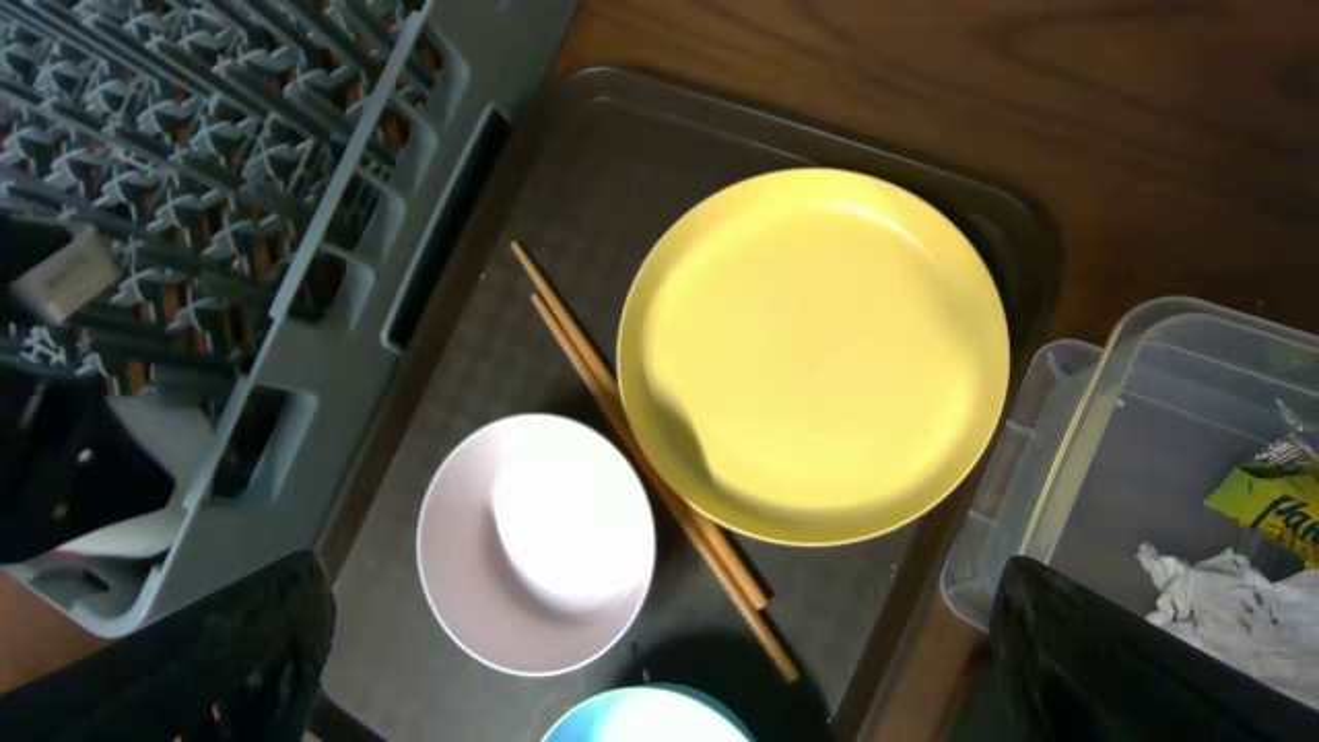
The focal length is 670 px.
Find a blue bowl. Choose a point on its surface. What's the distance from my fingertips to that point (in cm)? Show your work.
Where the fingertips would meet: at (651, 614), depth: about 9.5 cm
Blue bowl: at (662, 712), depth: about 31.6 cm
Forward = object depth - fingertip depth = 31.6 - 9.5 = 22.1 cm
Right of the fingertips: about 0.5 cm
Down from the fingertips: about 12.8 cm
Distance = sqrt(forward^2 + right^2 + down^2) = sqrt(22.1^2 + 0.5^2 + 12.8^2) = 25.5 cm
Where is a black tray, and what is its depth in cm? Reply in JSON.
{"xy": [629, 145], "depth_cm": 38.7}
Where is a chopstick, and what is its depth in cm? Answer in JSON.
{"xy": [611, 400], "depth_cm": 36.3}
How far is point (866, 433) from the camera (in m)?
0.329
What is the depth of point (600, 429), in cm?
36.3
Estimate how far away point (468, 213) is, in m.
0.395
